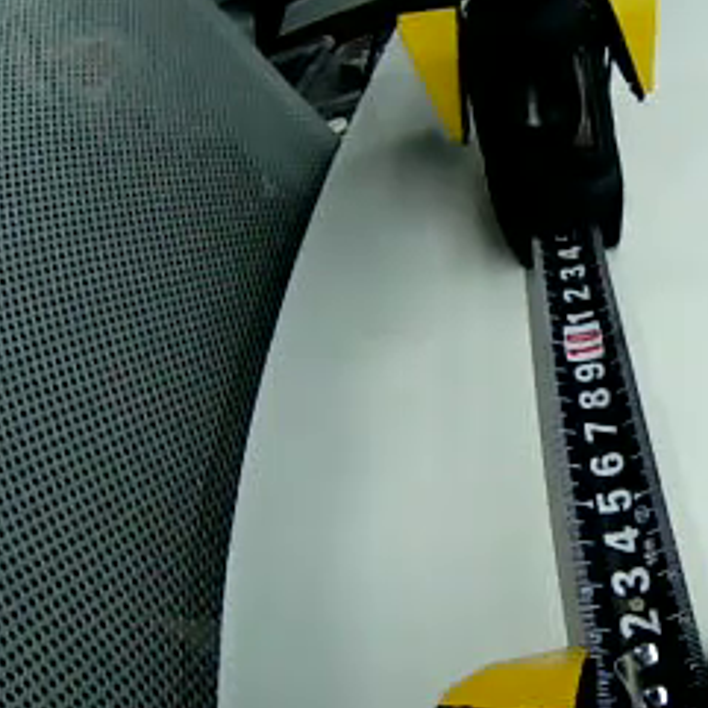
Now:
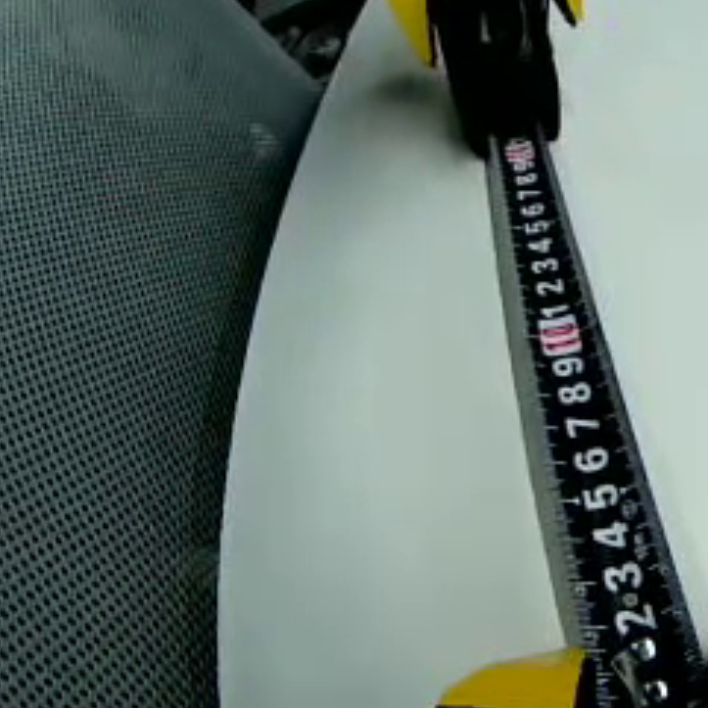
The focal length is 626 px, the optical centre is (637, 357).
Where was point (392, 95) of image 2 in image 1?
[416, 153]
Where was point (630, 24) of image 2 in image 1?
[697, 81]
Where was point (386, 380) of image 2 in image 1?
[401, 561]
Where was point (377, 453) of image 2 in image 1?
[392, 659]
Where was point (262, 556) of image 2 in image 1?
out of view
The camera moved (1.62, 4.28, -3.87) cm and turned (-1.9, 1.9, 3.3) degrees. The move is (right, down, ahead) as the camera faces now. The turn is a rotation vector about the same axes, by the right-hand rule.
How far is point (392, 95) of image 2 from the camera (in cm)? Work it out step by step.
Match in image 1: (416, 153)
Lens distortion: too large to triangulate
Depth ≈ 30.4 cm
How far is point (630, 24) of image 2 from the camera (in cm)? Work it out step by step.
Match in image 1: (697, 81)
Lens distortion: too large to triangulate
Depth ≈ 32.2 cm
